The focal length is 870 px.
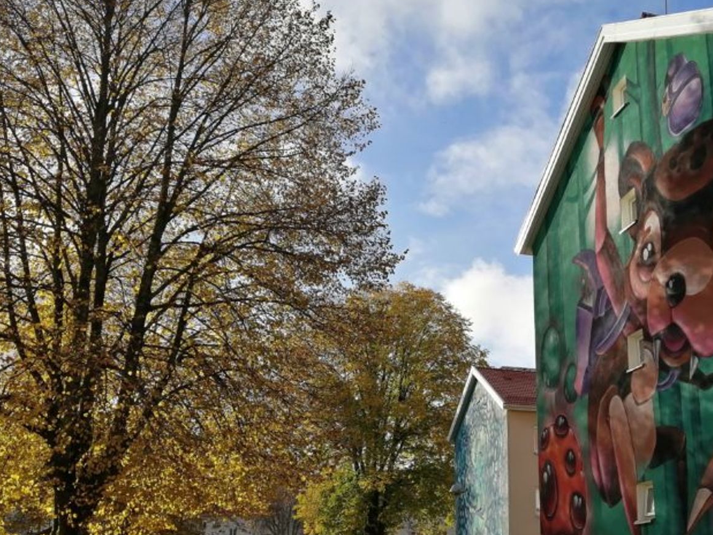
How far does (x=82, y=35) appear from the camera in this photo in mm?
20301

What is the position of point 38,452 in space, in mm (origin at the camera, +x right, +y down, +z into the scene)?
(-6551, 3854, 18558)

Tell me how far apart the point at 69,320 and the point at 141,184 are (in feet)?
11.9

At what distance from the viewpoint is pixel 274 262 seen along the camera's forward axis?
61.8ft

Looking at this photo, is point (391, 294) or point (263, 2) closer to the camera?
point (263, 2)

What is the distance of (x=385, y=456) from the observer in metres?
41.6

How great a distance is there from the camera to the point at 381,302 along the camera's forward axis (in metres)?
32.9

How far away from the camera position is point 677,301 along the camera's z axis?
16.4 m

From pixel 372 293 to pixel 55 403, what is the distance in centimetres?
808

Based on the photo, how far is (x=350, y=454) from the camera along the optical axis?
30083 mm

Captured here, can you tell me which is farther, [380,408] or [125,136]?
[380,408]

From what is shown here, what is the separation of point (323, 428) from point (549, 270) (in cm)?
883

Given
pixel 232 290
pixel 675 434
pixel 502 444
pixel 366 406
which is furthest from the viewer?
pixel 366 406

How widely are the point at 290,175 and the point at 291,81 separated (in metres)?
2.31

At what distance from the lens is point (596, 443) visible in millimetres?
19630

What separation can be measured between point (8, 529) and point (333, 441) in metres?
10.4

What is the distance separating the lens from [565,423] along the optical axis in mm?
21590

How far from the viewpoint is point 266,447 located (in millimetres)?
17620

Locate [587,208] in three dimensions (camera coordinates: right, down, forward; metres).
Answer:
(5.81, -1.49, 21.47)

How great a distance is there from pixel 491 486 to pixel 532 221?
48.1 ft

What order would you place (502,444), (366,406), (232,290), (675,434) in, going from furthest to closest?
(366,406)
(502,444)
(232,290)
(675,434)

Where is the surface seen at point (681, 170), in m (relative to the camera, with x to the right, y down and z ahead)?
(6.39, -1.91, 16.69)

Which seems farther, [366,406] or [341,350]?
[366,406]
